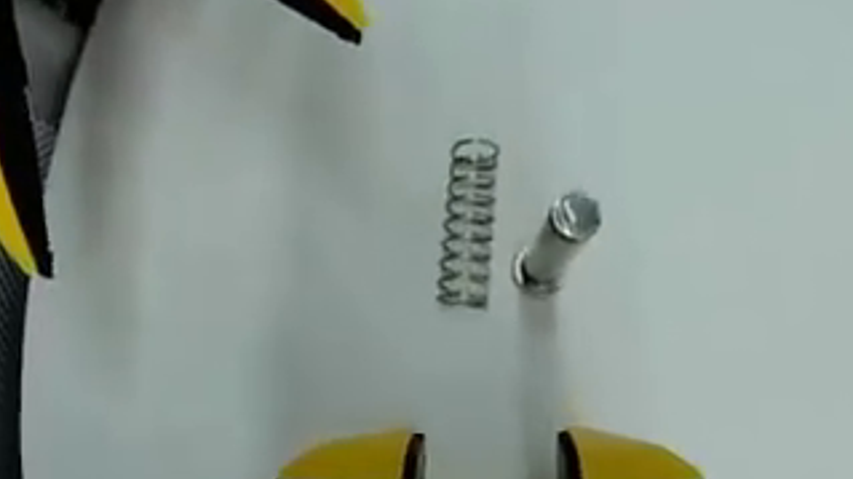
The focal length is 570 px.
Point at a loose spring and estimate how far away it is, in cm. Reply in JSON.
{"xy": [469, 223], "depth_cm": 18.0}
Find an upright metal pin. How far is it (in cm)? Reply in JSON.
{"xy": [554, 242], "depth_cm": 12.7}
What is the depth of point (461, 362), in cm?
16.6
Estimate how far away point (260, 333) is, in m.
0.166
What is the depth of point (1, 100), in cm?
10.4
